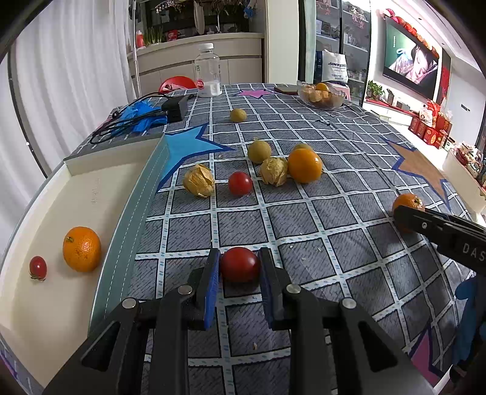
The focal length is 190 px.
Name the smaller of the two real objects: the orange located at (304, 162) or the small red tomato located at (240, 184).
small red tomato
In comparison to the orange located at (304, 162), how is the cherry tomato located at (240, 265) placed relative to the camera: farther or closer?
closer
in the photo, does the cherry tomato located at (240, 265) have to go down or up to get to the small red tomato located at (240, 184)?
up
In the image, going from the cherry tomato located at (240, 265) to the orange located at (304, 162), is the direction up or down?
up
